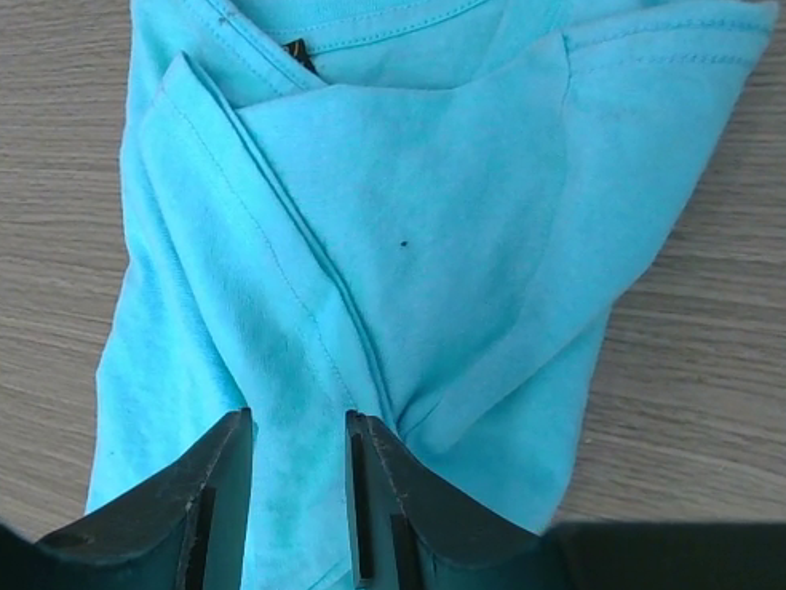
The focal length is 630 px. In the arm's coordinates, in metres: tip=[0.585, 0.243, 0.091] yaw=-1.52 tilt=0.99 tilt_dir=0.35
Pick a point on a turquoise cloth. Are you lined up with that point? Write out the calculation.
Turquoise cloth: pixel (401, 232)
Where the gripper would land if it went straight down: (384, 415)
Gap right in the image ≈ 0.012 m
Gap up in the image ≈ 0.055 m
Image right, in the arm's axes = (cos(yaw), sin(yaw)) = (cos(-1.52), sin(-1.52)) = (0.051, -0.999)
Image up, in the arm's axes = (-sin(yaw), cos(yaw)) = (0.999, 0.051)
Move = gap right × image right + gap up × image up = 0.012 × (0.051, -0.999) + 0.055 × (0.999, 0.051) = (0.056, -0.009) m
New position = tip + move = (0.585, 0.243) + (0.056, -0.009) = (0.641, 0.234) m
Distance to move = √(0.056² + (-0.009)²) = 0.057 m
Lined up (within 0.02 m)? 0.057 ≥ 0.02, so no
